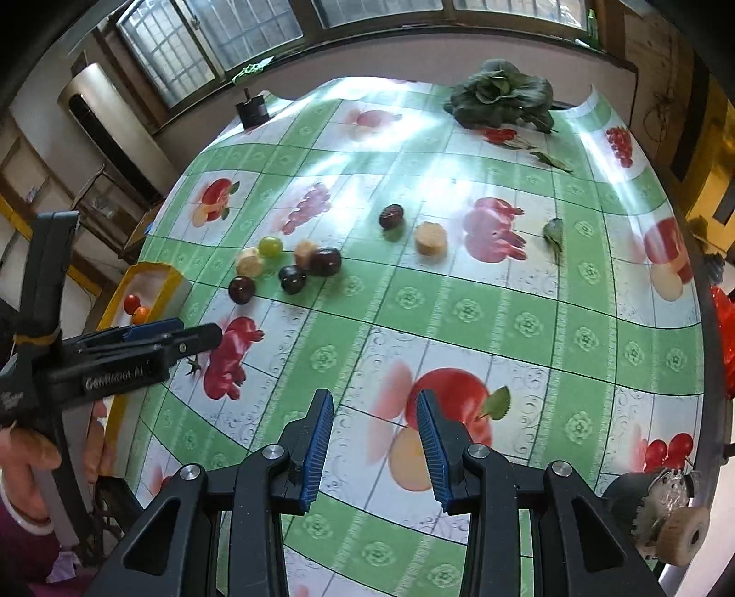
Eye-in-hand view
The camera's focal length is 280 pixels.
Tell me the distance from the viewpoint to the date located at (392, 216). Report lengths in millimeters.
Answer: About 254 millimetres.
Please determine how far apart the plums located at (293, 279) and the leafy green vegetable located at (501, 99) are. Report lengths in millimeters.
Answer: 370 millimetres
Could you estimate how far the lone banana chunk located at (431, 238) is from the camera, in millimeters?
Answer: Somewhere near 236 millimetres.
From the camera, how far is the black box located at (251, 110), in millimeters?
Answer: Its depth is about 395 millimetres.
Along the viewing direction, how far away is the surface at (530, 264), in millimeters?
Answer: Close to 215 millimetres.
